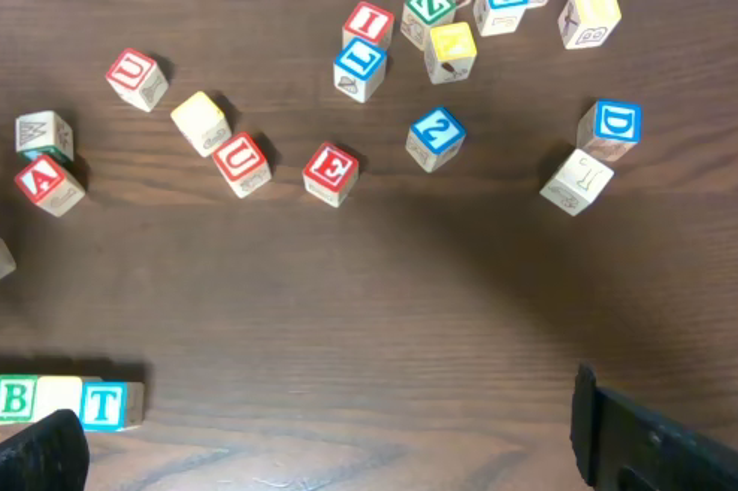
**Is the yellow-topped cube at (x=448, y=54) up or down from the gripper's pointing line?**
up

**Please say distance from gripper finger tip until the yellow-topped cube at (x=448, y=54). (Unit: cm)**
34.4 centimeters

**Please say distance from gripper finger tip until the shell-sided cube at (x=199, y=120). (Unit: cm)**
31.2 centimeters

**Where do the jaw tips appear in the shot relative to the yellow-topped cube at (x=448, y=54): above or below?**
below

